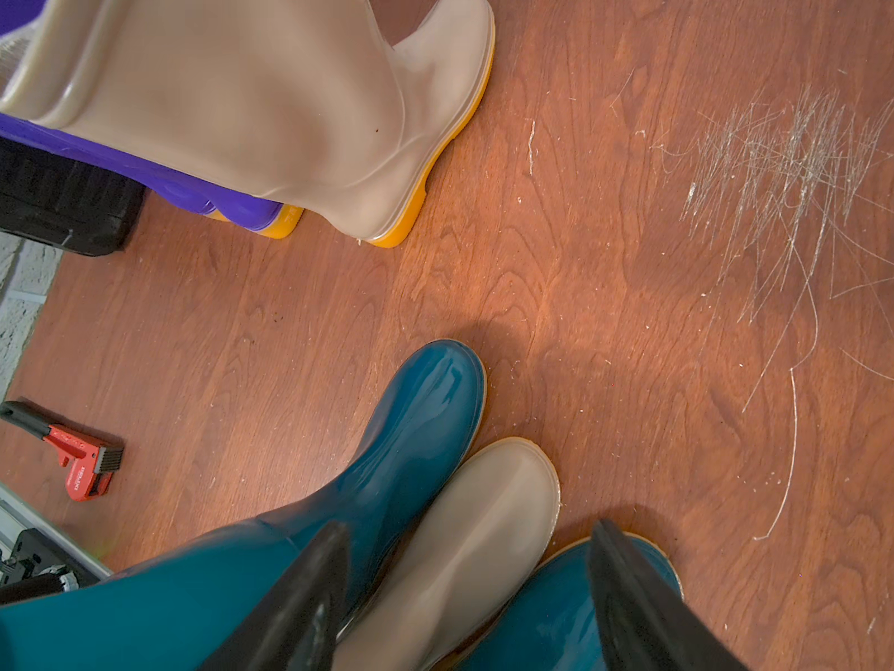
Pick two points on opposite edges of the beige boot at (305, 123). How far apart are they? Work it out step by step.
Actual span ≈ 28.6 cm
Opposite edges: (38, 123), (465, 123)
Apparent span = 465 - 38 = 427 px
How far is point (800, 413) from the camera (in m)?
0.264
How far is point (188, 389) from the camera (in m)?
0.416
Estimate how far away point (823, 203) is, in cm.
28.0
